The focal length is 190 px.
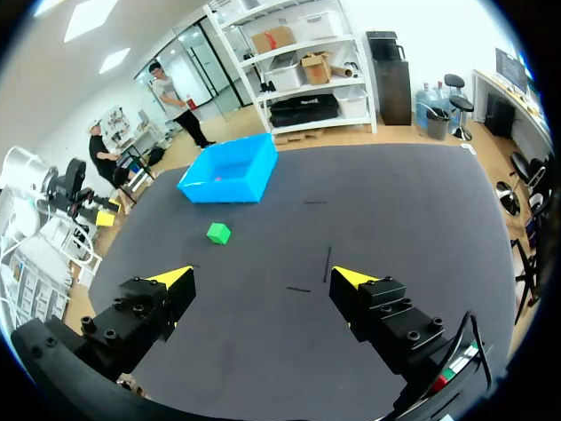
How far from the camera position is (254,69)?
2.57m

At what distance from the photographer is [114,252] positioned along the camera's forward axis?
0.49 meters

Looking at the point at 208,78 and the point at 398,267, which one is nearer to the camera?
the point at 398,267

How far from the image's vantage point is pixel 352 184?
1.134 feet

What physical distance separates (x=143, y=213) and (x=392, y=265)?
0.76 m

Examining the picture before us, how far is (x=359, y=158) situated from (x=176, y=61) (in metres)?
4.71

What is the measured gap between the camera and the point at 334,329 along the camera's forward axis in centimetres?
20.4

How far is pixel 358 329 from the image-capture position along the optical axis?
72 mm

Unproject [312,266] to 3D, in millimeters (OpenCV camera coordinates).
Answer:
(50, 84, 274)

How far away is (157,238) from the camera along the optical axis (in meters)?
0.44

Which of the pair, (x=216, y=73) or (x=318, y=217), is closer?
(x=318, y=217)

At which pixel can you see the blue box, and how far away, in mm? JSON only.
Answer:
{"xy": [220, 190], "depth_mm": 395}

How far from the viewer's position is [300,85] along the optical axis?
4.579ft

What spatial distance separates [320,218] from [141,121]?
5117mm

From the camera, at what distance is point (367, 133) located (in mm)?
1576

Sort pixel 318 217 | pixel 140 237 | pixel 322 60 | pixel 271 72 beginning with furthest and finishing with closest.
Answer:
pixel 271 72
pixel 322 60
pixel 140 237
pixel 318 217

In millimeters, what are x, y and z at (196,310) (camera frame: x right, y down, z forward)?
(-147, 181, 279)

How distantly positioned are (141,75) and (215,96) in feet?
7.70

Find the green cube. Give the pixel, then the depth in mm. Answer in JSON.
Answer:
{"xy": [218, 234], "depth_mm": 341}
